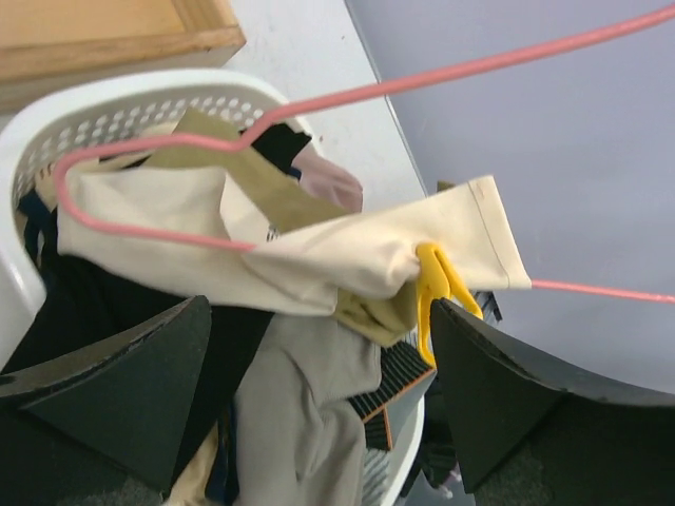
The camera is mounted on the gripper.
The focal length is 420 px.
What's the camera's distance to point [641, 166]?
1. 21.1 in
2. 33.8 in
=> 1.
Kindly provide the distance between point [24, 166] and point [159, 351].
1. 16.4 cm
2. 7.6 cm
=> 1.
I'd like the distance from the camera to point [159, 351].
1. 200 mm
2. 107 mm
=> 2.
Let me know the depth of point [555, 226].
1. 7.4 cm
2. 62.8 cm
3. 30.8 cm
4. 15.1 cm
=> 2.
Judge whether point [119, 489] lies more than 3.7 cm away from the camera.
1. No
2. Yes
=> 2.
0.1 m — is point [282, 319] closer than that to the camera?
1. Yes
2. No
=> 2.
